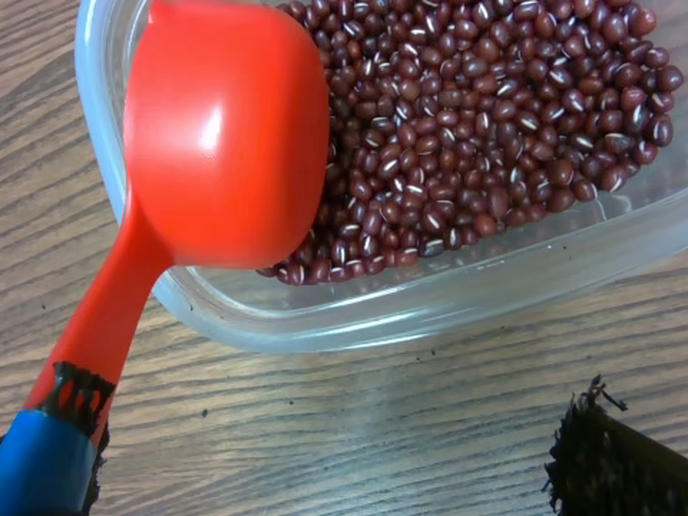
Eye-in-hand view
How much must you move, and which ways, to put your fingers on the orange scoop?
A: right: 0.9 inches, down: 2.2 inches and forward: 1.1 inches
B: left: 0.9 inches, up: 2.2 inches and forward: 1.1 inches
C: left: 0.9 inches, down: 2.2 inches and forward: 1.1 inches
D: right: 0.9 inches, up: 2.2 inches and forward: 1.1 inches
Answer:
B
